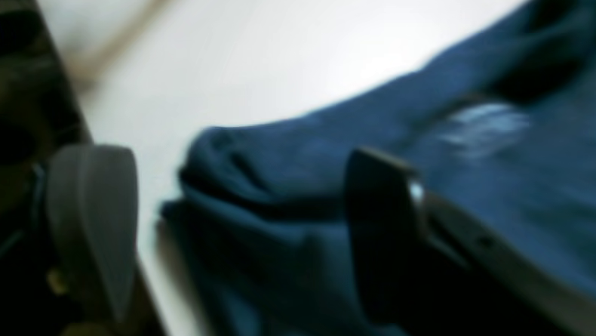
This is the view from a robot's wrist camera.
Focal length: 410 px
Prompt: Need the farther of the surface at 584,32 and the surface at 283,298 from the camera.
[A] the surface at 283,298 [B] the surface at 584,32
Response: [B] the surface at 584,32

Prompt: What is the true 3D distance from the surface at 161,288 to the surface at 137,118?
[A] 42 mm [B] 84 mm
Response: [B] 84 mm

Prompt: Hey, which is nearer the camera, the surface at 374,17 or the surface at 198,295?
[A] the surface at 198,295 [B] the surface at 374,17
Response: [A] the surface at 198,295

Prompt: Find the depth of the surface at 161,288.
[A] 172 mm [B] 349 mm
Response: [A] 172 mm

